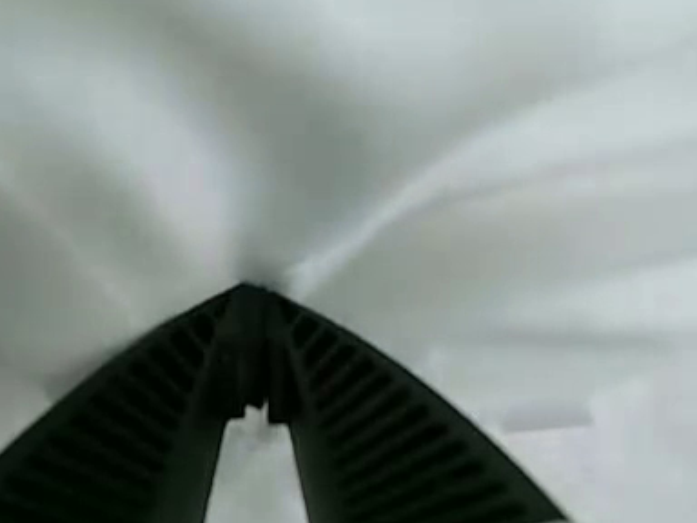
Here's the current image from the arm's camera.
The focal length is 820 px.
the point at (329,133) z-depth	14 cm
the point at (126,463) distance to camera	11 cm
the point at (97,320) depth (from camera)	15 cm
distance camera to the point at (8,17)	13 cm
